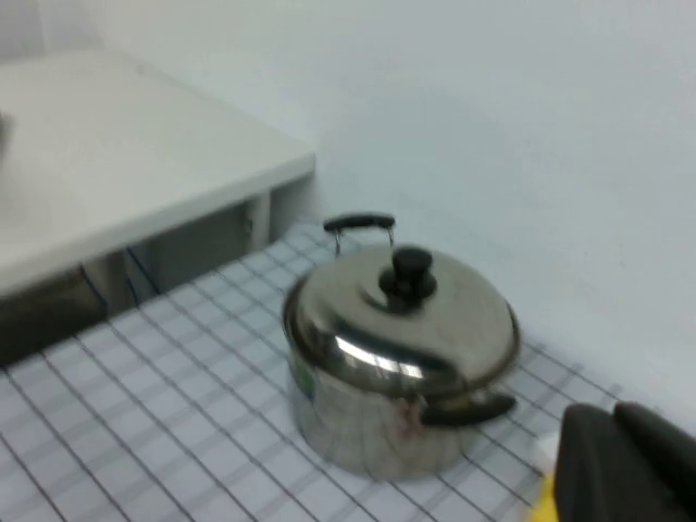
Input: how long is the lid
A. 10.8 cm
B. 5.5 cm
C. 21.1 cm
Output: C
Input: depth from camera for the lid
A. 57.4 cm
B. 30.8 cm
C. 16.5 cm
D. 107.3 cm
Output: A
